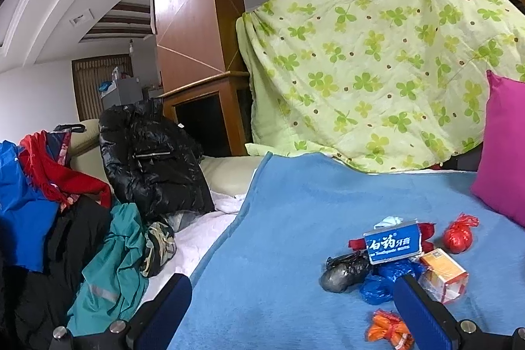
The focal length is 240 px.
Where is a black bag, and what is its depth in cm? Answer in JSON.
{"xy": [344, 273], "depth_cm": 36.9}
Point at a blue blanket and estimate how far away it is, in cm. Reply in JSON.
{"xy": [291, 252], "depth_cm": 49.7}
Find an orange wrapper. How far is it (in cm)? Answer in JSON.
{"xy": [390, 331], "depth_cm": 27.6}
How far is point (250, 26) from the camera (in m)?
0.90
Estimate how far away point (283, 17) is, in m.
0.87
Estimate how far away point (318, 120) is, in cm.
92.1
